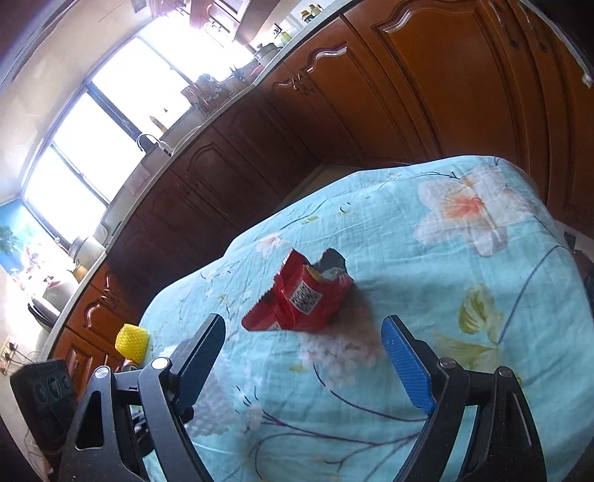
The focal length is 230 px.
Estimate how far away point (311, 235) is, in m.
0.26
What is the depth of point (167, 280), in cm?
133.8
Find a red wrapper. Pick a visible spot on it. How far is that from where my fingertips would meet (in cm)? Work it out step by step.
Where the fingertips would meet: at (303, 317), depth ≈ 12.9 cm
Red wrapper: at (306, 293), depth ≈ 13.4 cm
Forward = object depth - fingertip depth = 13.4 - 12.9 = 0.5 cm
Right of the fingertips ≈ 0.2 cm
Down from the fingertips ≈ -1.3 cm
Distance = √(forward² + right² + down²) = √(0.5² + 0.2² + (-1.3)²) = 1.4 cm
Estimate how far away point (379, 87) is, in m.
0.56
